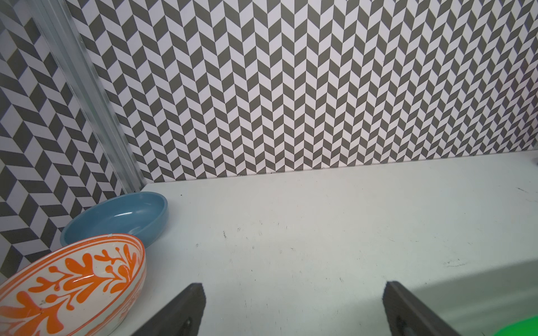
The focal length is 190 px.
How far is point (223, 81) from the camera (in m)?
0.388
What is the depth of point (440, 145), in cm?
53.3
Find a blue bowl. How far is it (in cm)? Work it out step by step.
Pixel: (133, 214)
Opposite edges: (74, 218), (167, 220)
Size in pixels = √((167 − 74)² + (220 − 218)²) = 93 px
Physical size ≈ 14.9 cm
Depth = focal length × physical size ÷ size in pixels = 190 × 14.9 ÷ 93 = 30.4 cm
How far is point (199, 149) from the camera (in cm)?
44.7
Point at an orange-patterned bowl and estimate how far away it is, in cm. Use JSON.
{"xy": [73, 294], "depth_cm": 21.6}
